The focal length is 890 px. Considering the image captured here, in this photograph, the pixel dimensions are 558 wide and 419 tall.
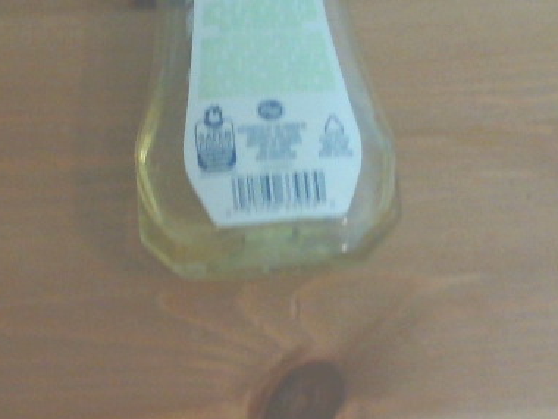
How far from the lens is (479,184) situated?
280 millimetres

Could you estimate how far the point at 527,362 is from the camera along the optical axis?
10.72 inches

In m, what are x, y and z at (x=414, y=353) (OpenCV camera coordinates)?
(0.041, 0.043, 0.269)

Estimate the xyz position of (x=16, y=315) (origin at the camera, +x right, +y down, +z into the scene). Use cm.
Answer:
(-7.6, 3.1, 25.9)

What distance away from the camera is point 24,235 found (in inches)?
10.37

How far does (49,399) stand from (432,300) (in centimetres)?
11.7

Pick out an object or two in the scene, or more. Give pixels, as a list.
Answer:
- sanitizer (260,72)

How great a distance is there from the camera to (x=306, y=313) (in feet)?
0.877

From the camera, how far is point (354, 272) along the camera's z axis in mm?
271

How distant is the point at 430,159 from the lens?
27.9 centimetres

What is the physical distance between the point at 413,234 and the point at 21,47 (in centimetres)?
13.4

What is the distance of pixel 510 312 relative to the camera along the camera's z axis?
0.274 m

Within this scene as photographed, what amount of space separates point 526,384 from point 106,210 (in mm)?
137

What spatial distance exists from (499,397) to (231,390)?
3.19 inches

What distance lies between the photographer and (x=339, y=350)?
267 mm
